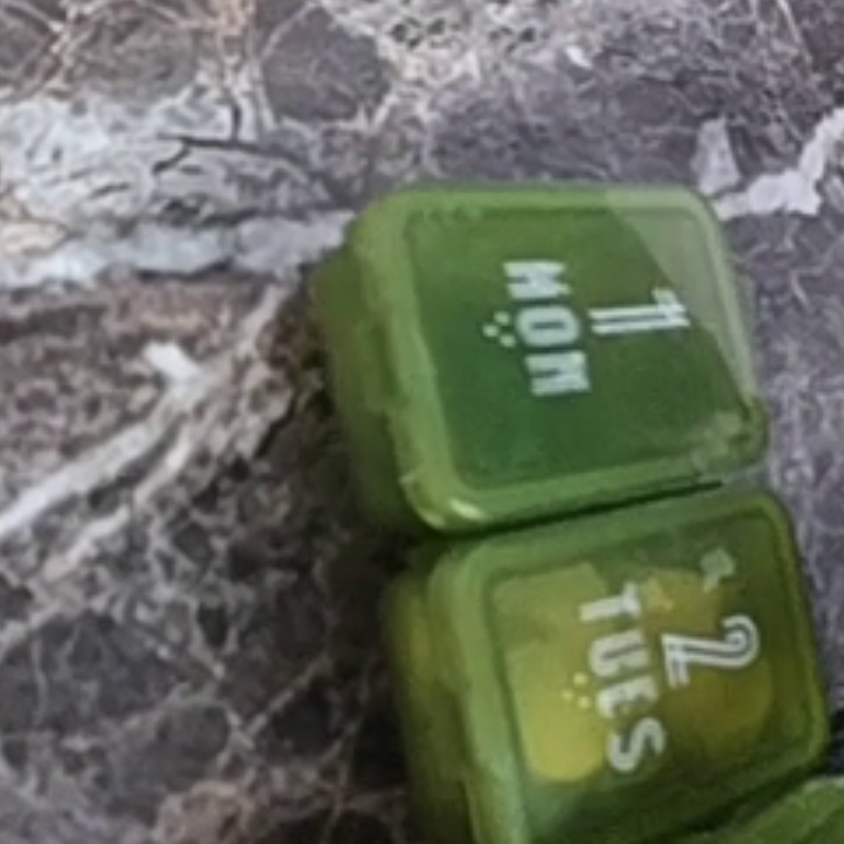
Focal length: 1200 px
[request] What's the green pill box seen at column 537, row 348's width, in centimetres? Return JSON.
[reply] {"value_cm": 2.8}
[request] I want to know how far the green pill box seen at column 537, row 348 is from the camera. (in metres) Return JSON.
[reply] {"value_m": 0.100}
